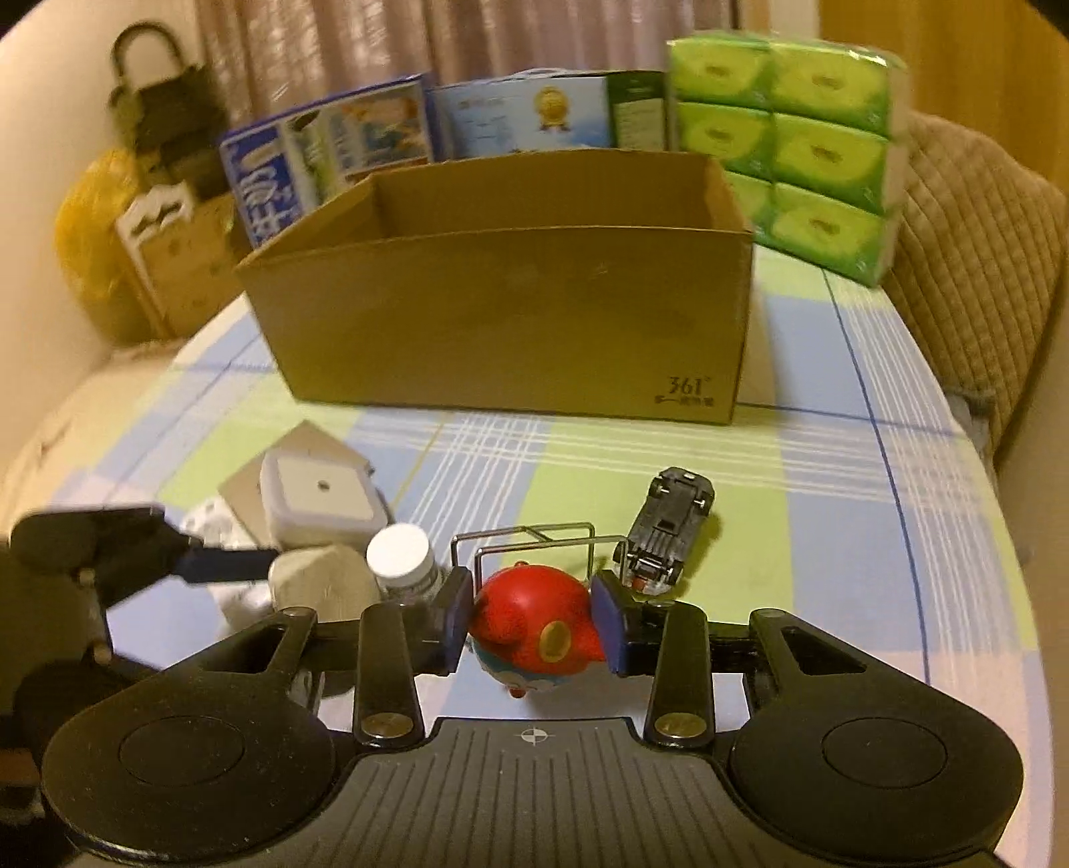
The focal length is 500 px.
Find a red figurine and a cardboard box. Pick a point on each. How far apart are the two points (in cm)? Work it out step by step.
Red figurine: at (534, 628), depth: about 12.8 cm
Cardboard box: at (507, 320), depth: about 27.9 cm
Gap in the image plane: about 12.6 cm
Depth gap = 27.9 - 12.8 = 15.1 cm
Total distance = sqrt(gap in the image plane^2 + depth gap^2) = sqrt(12.6^2 + 15.1^2) = 19.7 cm
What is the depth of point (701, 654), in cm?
7.4
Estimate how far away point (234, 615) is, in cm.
22.5
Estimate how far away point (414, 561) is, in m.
0.22
